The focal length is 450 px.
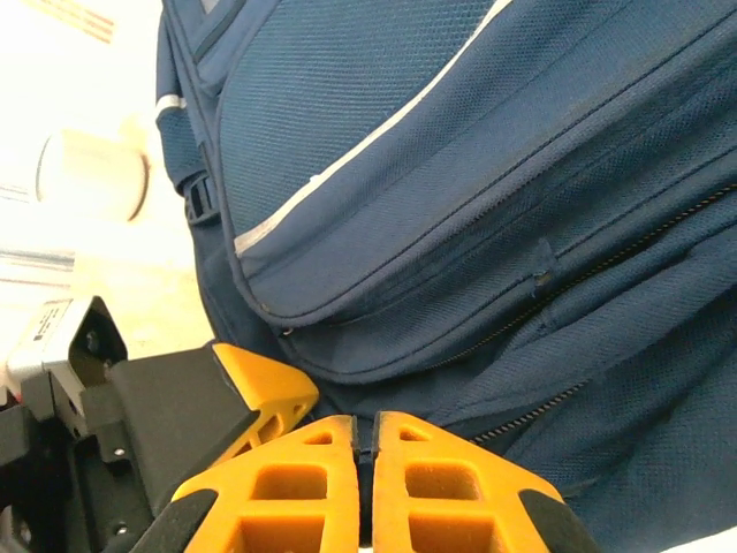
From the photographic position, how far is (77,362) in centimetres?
16.4

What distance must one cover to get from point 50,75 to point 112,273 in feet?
0.914

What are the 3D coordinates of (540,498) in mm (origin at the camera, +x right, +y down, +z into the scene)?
(23, 30, 61)

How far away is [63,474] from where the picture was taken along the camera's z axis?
0.131m

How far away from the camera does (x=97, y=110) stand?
0.573 meters

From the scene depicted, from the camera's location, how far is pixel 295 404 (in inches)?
6.38

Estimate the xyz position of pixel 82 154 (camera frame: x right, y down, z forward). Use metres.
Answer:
(-0.241, -0.100, 0.372)

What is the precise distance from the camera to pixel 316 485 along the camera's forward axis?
7.2 centimetres

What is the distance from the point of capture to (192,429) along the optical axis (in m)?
0.137

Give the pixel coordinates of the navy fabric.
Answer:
(461, 173)

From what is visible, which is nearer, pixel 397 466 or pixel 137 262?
pixel 397 466

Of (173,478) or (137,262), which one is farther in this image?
(137,262)

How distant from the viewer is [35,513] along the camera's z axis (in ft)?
0.359

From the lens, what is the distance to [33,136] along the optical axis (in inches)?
20.74

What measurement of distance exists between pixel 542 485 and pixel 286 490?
0.131 ft

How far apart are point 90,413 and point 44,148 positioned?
1.201ft

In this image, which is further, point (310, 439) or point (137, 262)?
point (137, 262)
